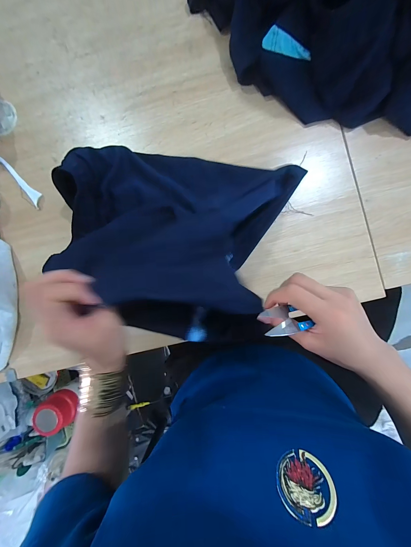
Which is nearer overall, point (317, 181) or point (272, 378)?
point (272, 378)

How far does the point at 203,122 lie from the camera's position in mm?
390

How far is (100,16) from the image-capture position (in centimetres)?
40.0

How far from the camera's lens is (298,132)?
1.237ft

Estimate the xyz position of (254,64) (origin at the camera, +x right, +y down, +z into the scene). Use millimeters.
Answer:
(79, -339, 352)

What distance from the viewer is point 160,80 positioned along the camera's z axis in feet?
1.297

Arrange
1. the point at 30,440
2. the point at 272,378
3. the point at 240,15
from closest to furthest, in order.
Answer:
the point at 272,378, the point at 240,15, the point at 30,440

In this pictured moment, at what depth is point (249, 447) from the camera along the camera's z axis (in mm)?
169

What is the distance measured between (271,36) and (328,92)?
0.118 metres

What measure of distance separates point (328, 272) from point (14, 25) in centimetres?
75.2

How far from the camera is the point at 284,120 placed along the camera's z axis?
1.244 feet

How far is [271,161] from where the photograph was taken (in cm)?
38.3

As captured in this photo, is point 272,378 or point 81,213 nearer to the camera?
point 272,378

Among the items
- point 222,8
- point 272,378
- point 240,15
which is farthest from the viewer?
point 222,8

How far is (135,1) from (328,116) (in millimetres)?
401

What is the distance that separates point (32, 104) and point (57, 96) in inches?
2.06

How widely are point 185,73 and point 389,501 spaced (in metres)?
0.590

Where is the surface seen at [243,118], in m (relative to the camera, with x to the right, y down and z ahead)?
(0.067, -0.274, 0.385)

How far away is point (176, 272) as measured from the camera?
0.935 ft

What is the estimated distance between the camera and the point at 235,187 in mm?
348

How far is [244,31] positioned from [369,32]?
6.84 inches

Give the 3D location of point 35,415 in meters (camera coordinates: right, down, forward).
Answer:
(-0.445, 0.374, 0.570)
